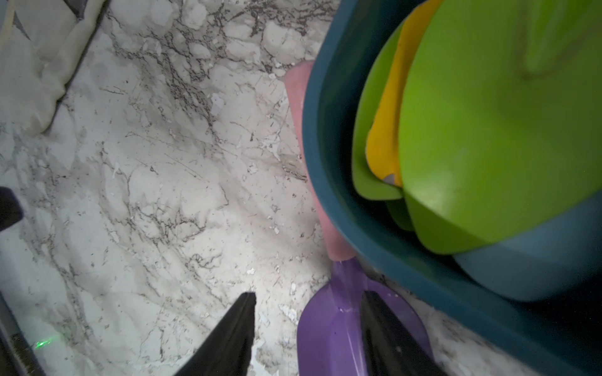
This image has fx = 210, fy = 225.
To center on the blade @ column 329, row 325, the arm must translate right.
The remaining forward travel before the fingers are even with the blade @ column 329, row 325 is 0.014 metres.
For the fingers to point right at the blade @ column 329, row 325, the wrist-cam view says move down.
